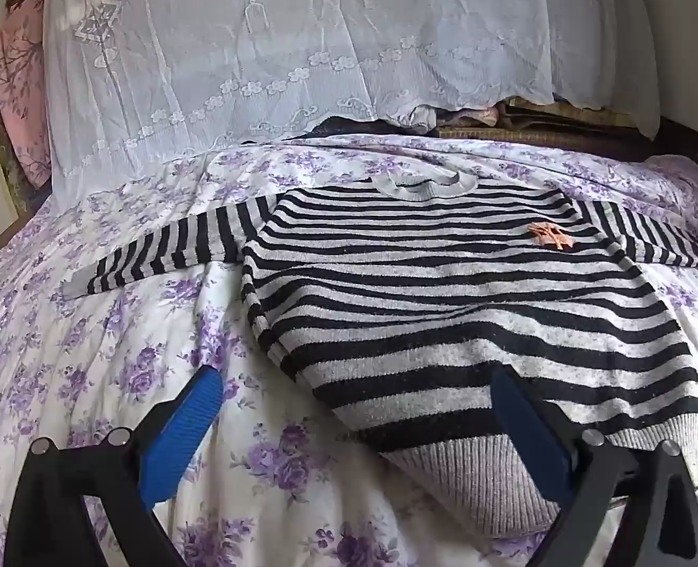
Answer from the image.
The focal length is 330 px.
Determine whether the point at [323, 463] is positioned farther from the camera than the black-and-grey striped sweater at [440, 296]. No
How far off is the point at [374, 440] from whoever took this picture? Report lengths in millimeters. About 142 millimeters
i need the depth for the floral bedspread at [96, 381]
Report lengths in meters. About 0.196 meters
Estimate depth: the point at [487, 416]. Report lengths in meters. About 0.132 meters
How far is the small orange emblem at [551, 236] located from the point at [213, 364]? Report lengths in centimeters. About 35.1 centimeters
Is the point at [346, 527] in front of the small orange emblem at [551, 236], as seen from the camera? Yes
